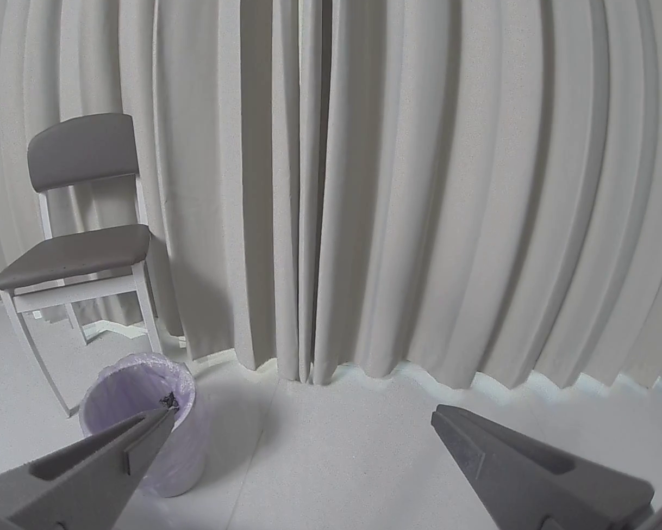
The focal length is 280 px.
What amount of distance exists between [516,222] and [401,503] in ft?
2.13

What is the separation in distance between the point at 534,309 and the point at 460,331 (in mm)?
208

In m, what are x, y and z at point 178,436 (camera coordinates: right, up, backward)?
(-0.251, -0.289, -0.383)

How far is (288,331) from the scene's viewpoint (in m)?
0.71

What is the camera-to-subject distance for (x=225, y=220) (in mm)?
697

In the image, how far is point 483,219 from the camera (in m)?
0.61

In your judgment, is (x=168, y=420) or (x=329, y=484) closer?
(x=168, y=420)

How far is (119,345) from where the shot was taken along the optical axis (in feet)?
2.75

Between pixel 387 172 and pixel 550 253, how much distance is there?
442 millimetres

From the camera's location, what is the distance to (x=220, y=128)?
600mm

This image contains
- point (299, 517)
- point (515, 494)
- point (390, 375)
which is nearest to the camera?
point (515, 494)

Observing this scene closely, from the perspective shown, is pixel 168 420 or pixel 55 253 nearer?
pixel 168 420

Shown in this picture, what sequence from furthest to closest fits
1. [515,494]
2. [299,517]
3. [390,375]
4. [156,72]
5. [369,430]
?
[390,375] → [369,430] → [156,72] → [299,517] → [515,494]

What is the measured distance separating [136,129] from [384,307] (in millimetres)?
856

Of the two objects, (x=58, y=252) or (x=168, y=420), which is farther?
(x=58, y=252)

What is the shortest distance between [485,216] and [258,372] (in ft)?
2.50

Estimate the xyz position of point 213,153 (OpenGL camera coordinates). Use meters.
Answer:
(-0.290, 0.285, -0.645)

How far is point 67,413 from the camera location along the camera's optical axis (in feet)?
1.69

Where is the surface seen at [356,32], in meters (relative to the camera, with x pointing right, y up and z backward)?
(0.062, 0.466, -0.473)

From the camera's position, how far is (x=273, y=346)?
849mm

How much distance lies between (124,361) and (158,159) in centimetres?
47.4

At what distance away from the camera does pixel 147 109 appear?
61.5 cm

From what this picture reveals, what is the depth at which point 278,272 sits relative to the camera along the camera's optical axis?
25.74 inches
